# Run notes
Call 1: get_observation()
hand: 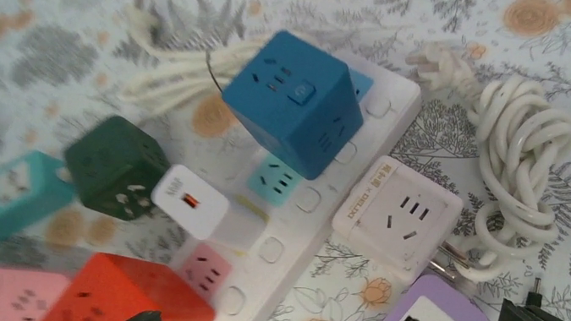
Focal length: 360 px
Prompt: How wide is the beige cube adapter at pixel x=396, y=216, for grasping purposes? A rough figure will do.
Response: 2 inches.

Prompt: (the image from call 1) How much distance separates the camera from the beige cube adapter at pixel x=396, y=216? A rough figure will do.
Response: 8 inches.

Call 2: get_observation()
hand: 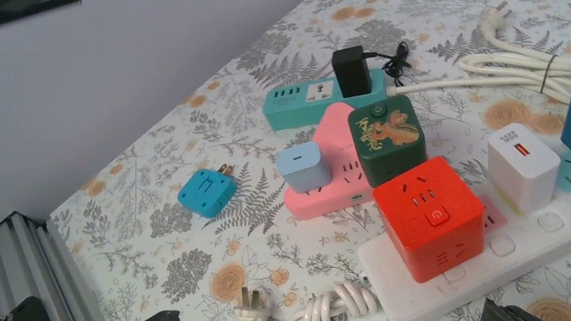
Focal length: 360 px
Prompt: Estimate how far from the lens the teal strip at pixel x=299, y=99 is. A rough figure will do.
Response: 18 inches.

